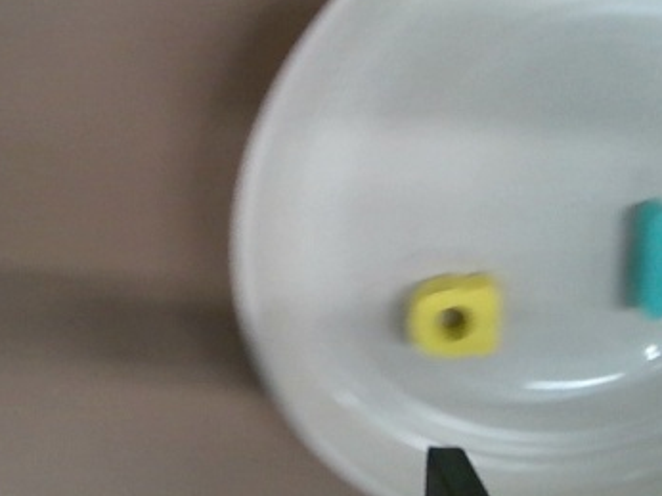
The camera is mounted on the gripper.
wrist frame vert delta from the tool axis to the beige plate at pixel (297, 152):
Up 0.067 m.
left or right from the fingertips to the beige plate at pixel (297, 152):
Right.
